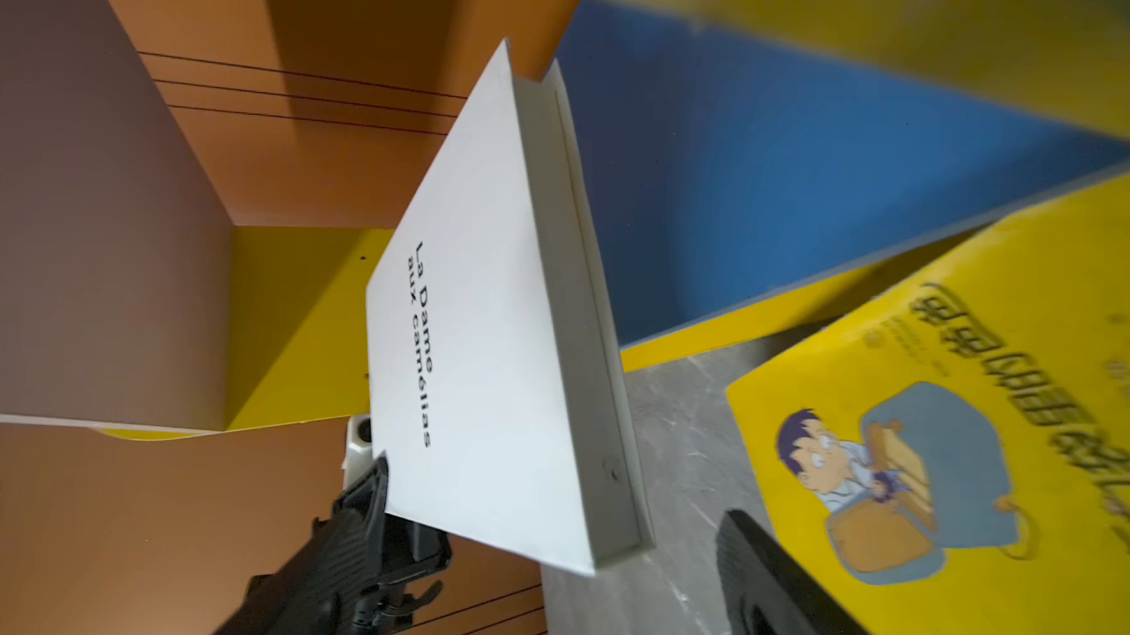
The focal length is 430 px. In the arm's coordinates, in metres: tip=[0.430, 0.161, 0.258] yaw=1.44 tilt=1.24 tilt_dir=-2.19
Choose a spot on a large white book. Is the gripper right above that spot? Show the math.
Large white book: at (499, 407)
Going straight down, the gripper lands at: (1010, 421)
Gap right in the image ≈ -0.064 m
Gap up in the image ≈ 0.009 m
Image right, in the arm's axes = (cos(yaw), sin(yaw)) = (cos(1.44), sin(1.44)) = (0.130, 0.991)
Image up, in the arm's axes = (-sin(yaw), cos(yaw)) = (-0.991, 0.130)
Move = gap right × image right + gap up × image up = -0.064 × (0.130, 0.991) + 0.009 × (-0.991, 0.130) = (-0.017, -0.062) m
Target = tip + move = (0.430, 0.161) + (-0.017, -0.062) = (0.413, 0.099) m
Length of the move = √((-0.017)² + (-0.062)²) = 0.064 m
Lined up (within 0.02 m)? 0.064 ≥ 0.02, so no
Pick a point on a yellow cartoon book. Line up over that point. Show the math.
Yellow cartoon book: at (954, 431)
Going straight down, the gripper lands at: (1010, 421)
Gap right in the image ≈ -0.017 m
Gap up in the image ≈ -0.009 m
Image right, in the arm's axes = (cos(yaw), sin(yaw)) = (cos(1.44), sin(1.44)) = (0.130, 0.991)
Image up, in the arm's axes = (-sin(yaw), cos(yaw)) = (-0.991, 0.130)
Move = gap right × image right + gap up × image up = -0.017 × (0.130, 0.991) + (-0.009) × (-0.991, 0.130) = (0.007, -0.018) m
Target = tip + move = (0.430, 0.161) + (0.007, -0.018) = (0.437, 0.143) m
Length of the move = √(0.007² + (-0.018)²) = 0.019 m
Lined up before moving (within 0.02 m)? 0.019 < 0.02, so yes
